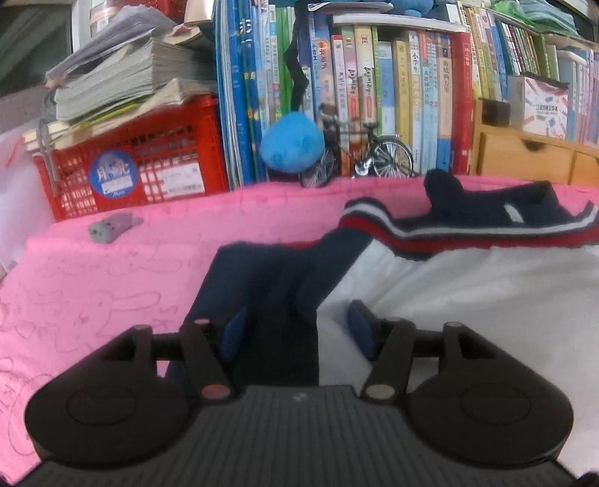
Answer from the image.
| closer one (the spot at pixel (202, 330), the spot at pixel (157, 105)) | spot at pixel (202, 330) |
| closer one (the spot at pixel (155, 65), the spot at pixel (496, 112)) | spot at pixel (155, 65) |
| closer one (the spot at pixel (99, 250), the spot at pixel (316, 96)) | spot at pixel (99, 250) |
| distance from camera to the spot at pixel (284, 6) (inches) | 10.5 |
